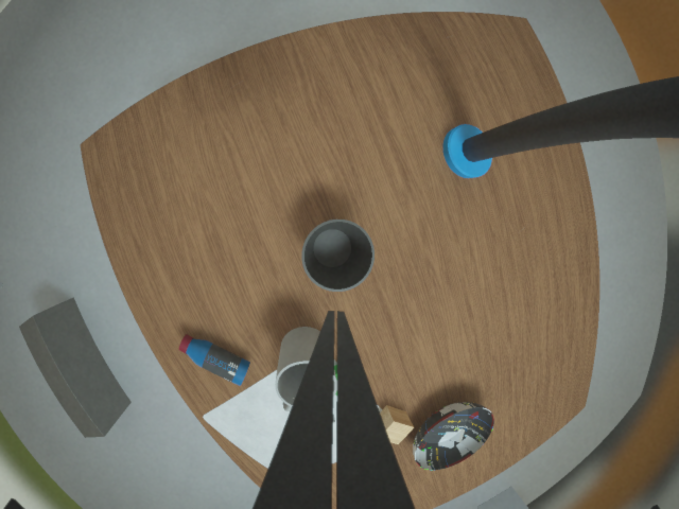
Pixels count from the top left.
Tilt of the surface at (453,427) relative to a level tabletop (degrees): 1°
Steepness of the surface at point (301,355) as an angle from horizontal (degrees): 90°
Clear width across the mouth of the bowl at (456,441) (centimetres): 18 centimeters
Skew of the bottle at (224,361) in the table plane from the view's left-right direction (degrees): 28°
